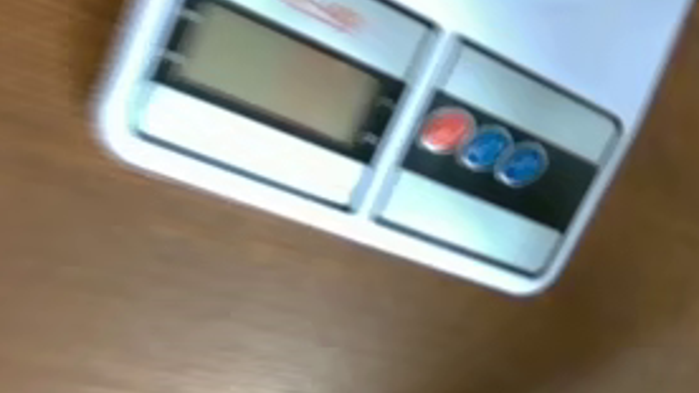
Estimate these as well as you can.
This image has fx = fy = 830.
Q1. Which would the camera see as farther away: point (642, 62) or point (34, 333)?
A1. point (642, 62)

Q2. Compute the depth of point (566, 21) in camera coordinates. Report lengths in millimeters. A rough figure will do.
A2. 238

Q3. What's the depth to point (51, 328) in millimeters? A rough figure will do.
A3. 213

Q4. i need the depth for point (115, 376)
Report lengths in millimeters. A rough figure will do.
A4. 223

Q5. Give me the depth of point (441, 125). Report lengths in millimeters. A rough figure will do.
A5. 232

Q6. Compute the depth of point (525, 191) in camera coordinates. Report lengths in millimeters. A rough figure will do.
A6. 251

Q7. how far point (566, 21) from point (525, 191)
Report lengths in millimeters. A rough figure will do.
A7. 50

